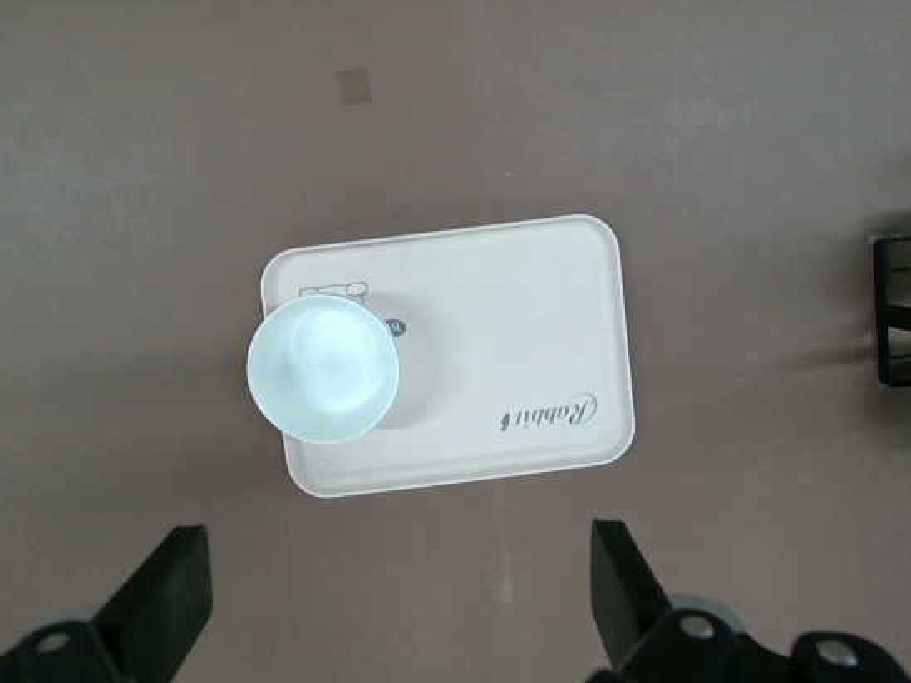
Need the left-right offset of the tray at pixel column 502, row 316 wrt the fingertips.
Answer:
6.0 centimetres right.
How far to the left or right of where the gripper is pointing is the white cup at pixel column 323, row 358?
Answer:
9.2 centimetres left.
What is the forward (approach-axis) distance from the jaw tips to the white cup at pixel column 323, row 358?
Answer:
37.5 centimetres.
How far forward is the tray, measured from the fingertips along where the gripper points?
Answer:
39.3 centimetres.
How much up-down offset separates the tray from the TCP's approach line in the tool frame?
Answer:
0.6 centimetres up.
